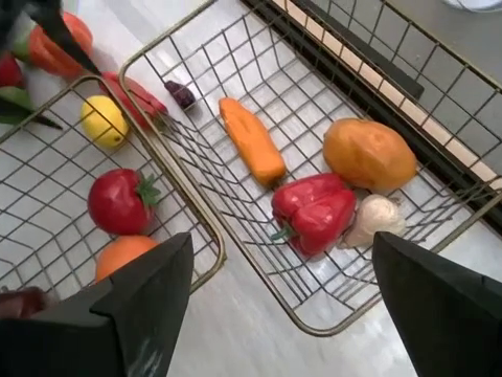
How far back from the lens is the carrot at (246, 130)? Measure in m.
0.368 m
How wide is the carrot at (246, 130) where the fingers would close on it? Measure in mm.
37 mm
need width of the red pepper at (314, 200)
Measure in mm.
70 mm
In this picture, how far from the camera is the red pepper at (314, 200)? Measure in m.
0.309 m
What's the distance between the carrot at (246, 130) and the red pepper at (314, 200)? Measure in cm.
11.3 cm
